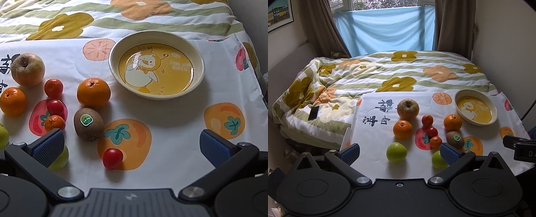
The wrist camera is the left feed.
From the lens, the kiwi at pixel (88,123) is about thirty-three centimetres away.
The distance between the lens and the printed cloth at pixel (184,133) is thirty-seven centimetres.
In the real scene, the yellow duck bowl at pixel (198,65) and the larger orange at pixel (94,92) are separated by twenty-three centimetres, point to point.
Pixel (251,69) sits forty-one centimetres from the camera.
